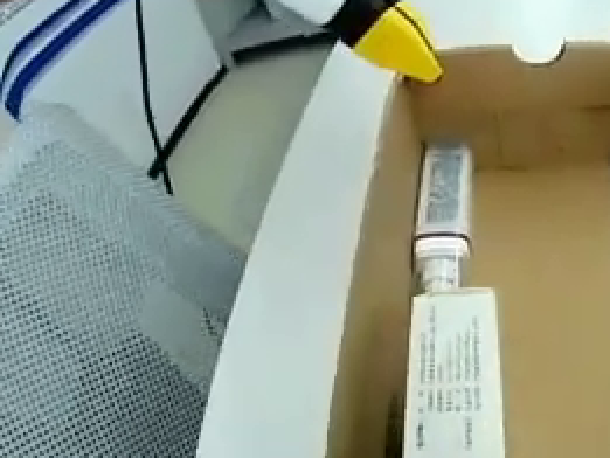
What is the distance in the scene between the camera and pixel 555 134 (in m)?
0.261

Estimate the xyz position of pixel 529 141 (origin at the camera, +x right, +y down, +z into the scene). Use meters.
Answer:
(0.130, -0.056, 0.270)

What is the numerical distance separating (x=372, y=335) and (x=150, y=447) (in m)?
0.166

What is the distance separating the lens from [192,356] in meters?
0.290

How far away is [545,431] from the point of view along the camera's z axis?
17.7cm

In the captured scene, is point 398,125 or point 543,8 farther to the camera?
point 543,8

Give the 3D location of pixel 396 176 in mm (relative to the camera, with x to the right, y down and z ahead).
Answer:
(42, -25, 228)

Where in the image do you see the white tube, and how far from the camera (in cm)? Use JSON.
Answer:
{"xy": [445, 195], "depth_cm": 25.4}

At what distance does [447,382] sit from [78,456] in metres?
0.206

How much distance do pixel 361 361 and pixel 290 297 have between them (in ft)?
0.431

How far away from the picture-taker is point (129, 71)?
1850 millimetres

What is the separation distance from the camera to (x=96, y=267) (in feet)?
0.859

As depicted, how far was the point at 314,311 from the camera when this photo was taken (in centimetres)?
27.2

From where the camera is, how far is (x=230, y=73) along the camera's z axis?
2.589 metres

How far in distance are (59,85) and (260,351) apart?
1634mm

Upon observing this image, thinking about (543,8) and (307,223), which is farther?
(543,8)

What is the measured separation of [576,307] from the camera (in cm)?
21.1

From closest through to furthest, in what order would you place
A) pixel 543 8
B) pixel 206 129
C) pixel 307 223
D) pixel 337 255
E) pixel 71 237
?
1. pixel 71 237
2. pixel 337 255
3. pixel 307 223
4. pixel 543 8
5. pixel 206 129
